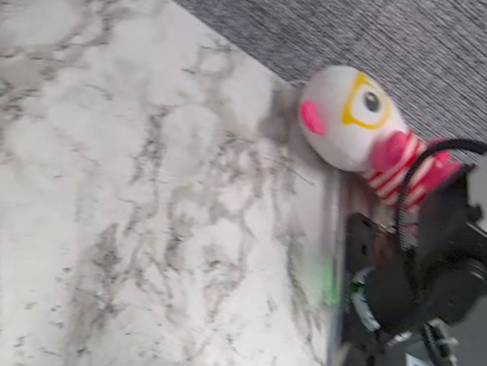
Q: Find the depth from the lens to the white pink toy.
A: Approximately 47.7 centimetres.
